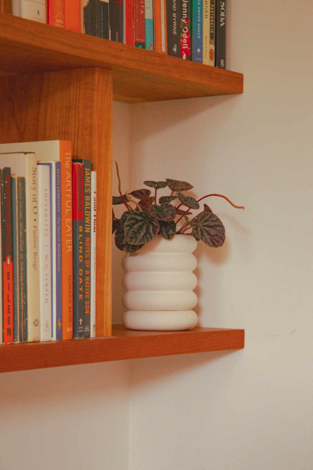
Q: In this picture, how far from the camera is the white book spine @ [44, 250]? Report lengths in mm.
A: 948 millimeters.
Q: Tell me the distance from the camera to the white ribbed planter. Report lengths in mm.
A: 1094 millimeters.
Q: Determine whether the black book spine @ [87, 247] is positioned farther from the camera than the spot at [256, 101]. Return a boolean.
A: False
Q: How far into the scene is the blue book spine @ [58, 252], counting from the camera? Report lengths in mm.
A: 957 millimeters.
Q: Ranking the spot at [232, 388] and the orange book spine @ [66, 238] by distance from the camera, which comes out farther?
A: The spot at [232, 388].
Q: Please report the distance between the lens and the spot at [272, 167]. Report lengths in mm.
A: 1142 millimeters.
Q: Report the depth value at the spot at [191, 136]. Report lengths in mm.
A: 1226 millimeters.
